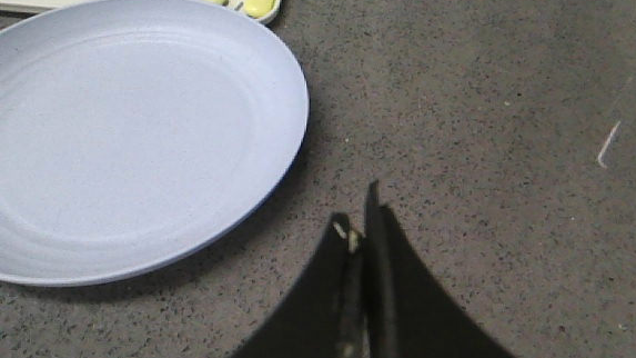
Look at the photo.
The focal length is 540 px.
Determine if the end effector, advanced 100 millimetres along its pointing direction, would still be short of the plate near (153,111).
Yep.
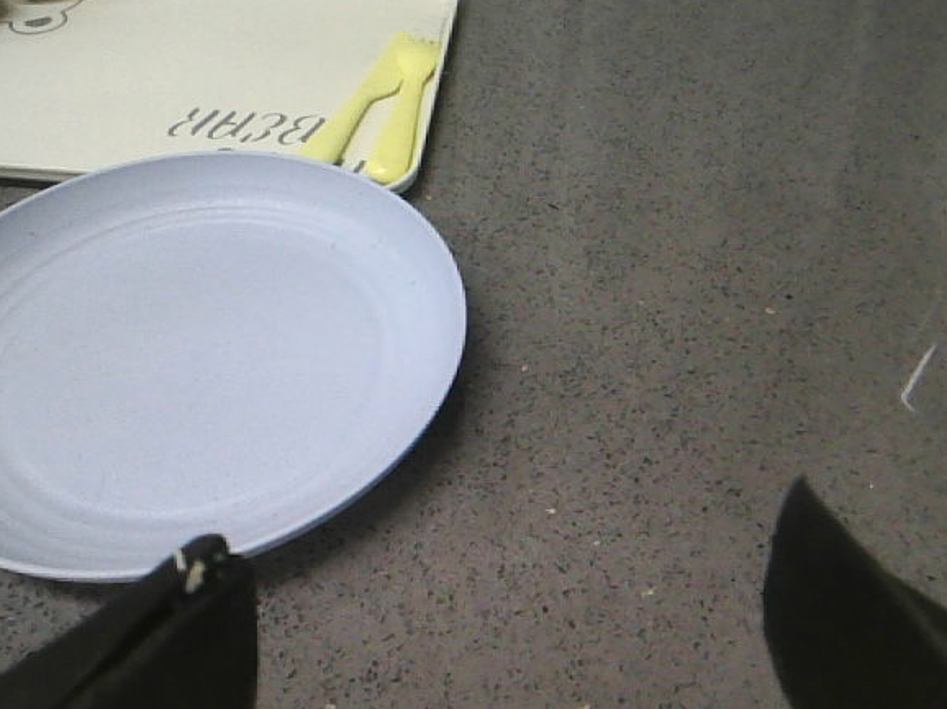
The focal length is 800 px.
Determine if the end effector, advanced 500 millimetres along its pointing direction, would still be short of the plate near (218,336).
Nope.
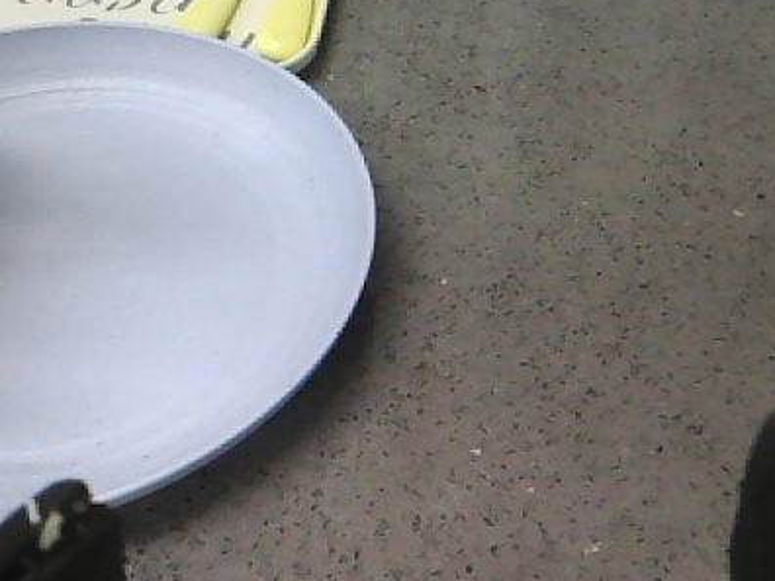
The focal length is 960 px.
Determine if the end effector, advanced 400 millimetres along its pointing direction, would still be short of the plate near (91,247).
Nope.
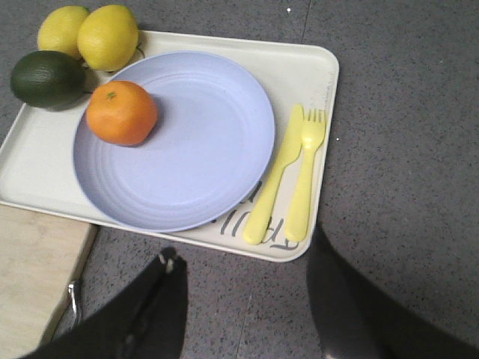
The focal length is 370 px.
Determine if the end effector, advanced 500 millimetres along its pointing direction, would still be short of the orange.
Nope.
